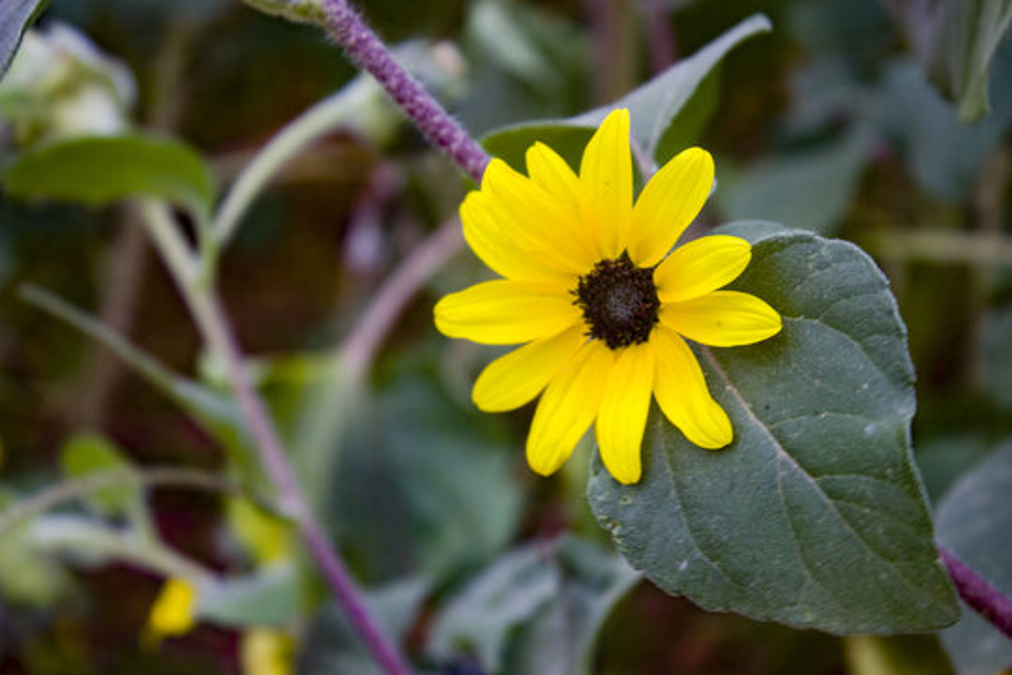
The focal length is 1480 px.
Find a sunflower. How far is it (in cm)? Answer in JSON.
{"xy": [600, 300], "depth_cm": 28.0}
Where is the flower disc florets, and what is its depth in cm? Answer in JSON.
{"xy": [619, 302], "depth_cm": 28.1}
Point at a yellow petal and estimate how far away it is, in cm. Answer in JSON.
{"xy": [608, 182], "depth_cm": 26.9}
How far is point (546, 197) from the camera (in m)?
0.272
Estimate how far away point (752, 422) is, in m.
0.268
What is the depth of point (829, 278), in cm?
26.4
